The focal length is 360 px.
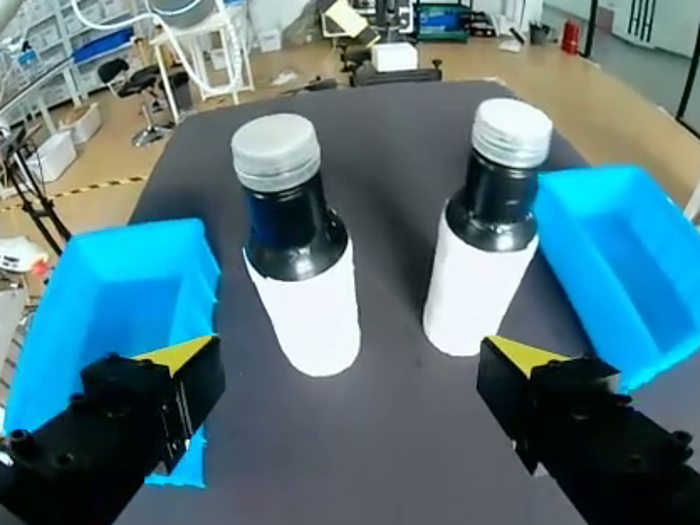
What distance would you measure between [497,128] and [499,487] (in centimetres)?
23.9

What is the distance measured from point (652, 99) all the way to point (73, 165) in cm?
524.1

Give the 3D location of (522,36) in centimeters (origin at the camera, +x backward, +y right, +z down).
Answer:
(-326.6, 209.1, -268.5)

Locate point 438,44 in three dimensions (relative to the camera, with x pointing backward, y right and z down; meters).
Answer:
(-3.124, 0.925, -2.266)

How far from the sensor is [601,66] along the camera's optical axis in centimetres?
277.3

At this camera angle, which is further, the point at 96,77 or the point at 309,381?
the point at 96,77

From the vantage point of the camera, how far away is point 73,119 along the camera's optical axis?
2.153 m

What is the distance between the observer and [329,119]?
1.811ft

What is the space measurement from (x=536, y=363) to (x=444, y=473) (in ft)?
0.618

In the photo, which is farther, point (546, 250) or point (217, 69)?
point (217, 69)

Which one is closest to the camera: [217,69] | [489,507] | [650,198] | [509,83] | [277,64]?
[489,507]

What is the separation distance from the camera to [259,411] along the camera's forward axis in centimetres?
25.7

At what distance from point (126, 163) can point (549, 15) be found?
4967 millimetres

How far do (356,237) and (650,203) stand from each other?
357mm

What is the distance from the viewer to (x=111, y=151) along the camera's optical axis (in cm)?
208.8

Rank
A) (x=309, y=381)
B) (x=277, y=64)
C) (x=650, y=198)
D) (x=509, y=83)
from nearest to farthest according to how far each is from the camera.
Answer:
(x=309, y=381), (x=650, y=198), (x=509, y=83), (x=277, y=64)

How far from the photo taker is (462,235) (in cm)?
19.3

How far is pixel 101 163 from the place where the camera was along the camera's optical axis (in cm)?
199.8

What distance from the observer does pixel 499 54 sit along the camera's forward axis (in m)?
2.872

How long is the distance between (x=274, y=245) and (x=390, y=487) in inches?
7.33

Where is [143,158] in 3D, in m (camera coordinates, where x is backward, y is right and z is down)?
(-1.974, -1.365, -0.637)

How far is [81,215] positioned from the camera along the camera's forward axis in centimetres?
165.0
